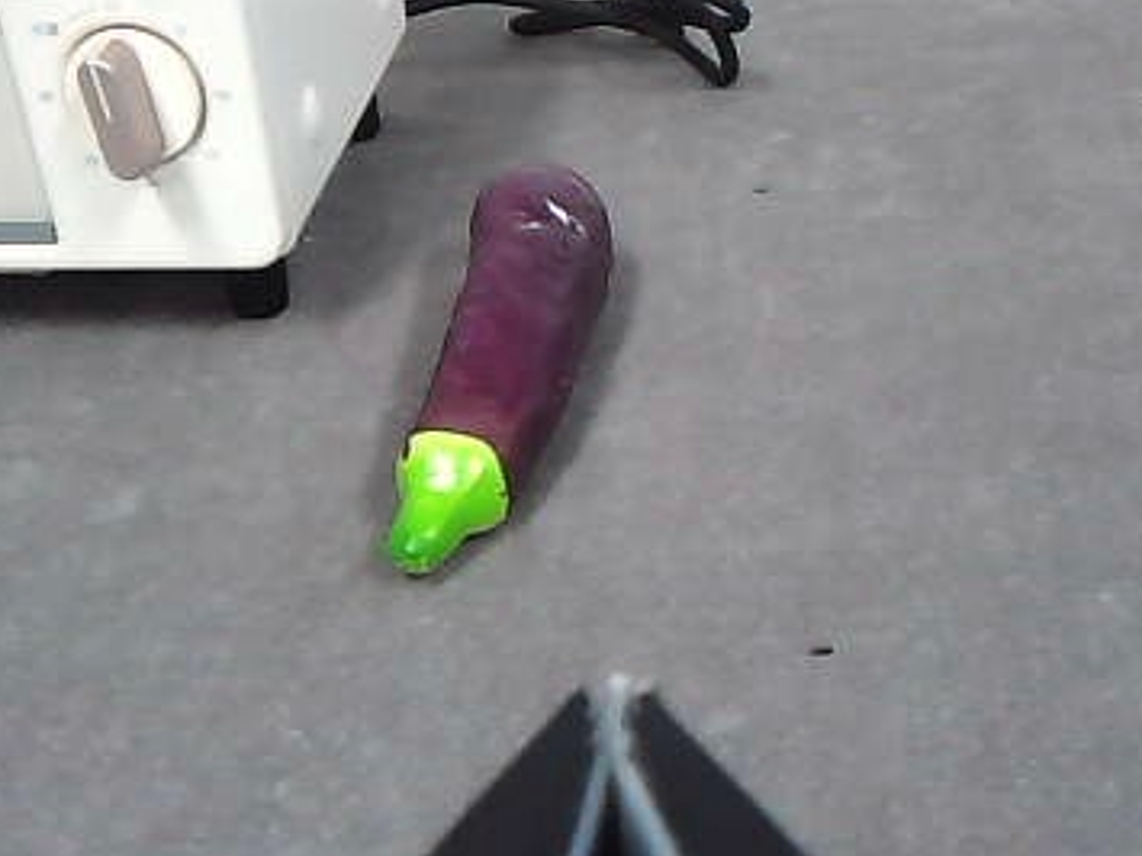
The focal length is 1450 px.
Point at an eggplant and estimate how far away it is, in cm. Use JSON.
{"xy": [529, 300], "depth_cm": 38.2}
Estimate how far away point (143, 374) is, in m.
0.42
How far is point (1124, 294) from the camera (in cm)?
45.0
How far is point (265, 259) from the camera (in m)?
0.41
